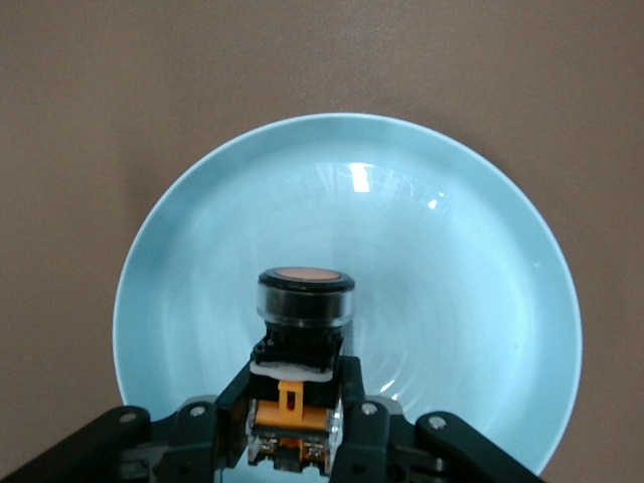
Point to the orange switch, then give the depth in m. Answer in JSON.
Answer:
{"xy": [299, 367], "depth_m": 0.135}

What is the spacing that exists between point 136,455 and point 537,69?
0.20 meters

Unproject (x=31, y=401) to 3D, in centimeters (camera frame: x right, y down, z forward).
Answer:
(-14.1, 7.5, 18.6)

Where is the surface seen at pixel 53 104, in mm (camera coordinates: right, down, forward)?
(-120, -63, 171)

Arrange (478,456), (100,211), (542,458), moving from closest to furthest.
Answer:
(478,456)
(542,458)
(100,211)

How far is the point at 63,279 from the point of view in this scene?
7.05 inches

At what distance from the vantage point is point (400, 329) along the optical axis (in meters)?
0.17

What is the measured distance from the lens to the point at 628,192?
161mm

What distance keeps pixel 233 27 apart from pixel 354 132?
7.0 cm

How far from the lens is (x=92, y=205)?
0.17 m

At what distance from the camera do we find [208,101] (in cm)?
16.7

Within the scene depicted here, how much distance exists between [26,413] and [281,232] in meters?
0.15

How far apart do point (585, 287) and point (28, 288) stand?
250 mm

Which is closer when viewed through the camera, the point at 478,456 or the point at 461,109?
the point at 478,456

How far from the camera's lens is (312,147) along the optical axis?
0.15 metres

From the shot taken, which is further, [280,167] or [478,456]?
[280,167]

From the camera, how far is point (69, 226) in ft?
0.58

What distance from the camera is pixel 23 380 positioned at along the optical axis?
0.18 metres
